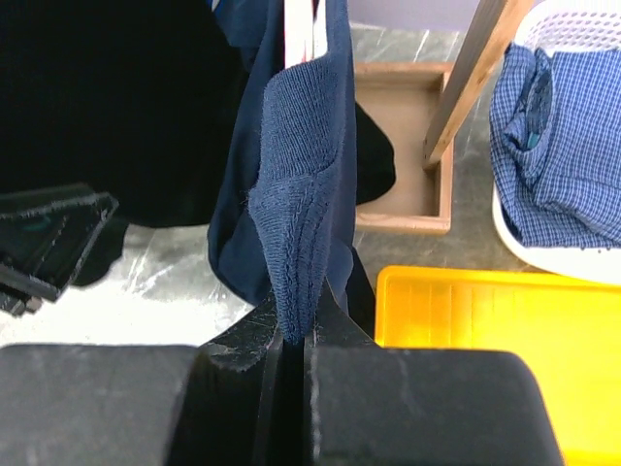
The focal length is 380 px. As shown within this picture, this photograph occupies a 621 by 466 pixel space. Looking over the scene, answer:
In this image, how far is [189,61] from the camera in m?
0.41

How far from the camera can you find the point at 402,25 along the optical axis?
59.8 centimetres

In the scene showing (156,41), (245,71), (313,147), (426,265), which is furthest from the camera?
(426,265)

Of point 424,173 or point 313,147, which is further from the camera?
point 424,173

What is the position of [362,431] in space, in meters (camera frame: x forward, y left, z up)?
(0.029, -0.003, -0.016)

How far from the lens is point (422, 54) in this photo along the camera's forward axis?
1.935ft

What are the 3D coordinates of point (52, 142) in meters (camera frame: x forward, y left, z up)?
(0.304, 0.214, 0.072)

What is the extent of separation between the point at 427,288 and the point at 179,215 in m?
0.35

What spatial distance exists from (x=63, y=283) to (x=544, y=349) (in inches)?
21.73

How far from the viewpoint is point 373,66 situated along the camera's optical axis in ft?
1.79

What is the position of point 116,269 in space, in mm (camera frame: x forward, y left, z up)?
(603, 321, -61)

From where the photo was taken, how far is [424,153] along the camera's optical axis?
54.3 cm

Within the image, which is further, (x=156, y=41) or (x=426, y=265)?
(x=426, y=265)

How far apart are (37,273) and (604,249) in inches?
24.71

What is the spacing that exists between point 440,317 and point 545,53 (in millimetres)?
387

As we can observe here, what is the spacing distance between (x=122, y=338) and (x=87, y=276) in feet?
0.78

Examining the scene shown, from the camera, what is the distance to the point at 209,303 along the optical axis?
0.57 metres

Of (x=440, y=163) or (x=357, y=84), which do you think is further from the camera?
(x=357, y=84)

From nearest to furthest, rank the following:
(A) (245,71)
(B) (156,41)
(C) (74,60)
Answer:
1. (C) (74,60)
2. (B) (156,41)
3. (A) (245,71)

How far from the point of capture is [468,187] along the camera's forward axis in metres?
0.55

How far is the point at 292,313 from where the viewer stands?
9.3cm

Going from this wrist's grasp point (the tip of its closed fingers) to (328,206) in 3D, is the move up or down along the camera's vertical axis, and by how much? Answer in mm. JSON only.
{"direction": "up", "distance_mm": 25}

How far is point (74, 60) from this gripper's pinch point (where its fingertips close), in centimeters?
27.7

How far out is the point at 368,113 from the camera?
0.58 metres

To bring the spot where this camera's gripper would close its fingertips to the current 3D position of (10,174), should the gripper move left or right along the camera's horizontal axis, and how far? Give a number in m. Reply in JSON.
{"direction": "left", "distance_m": 0.226}

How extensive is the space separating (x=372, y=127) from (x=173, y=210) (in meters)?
0.29

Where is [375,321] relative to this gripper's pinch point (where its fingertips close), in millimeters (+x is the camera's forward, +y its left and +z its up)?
(331, -78, -96)
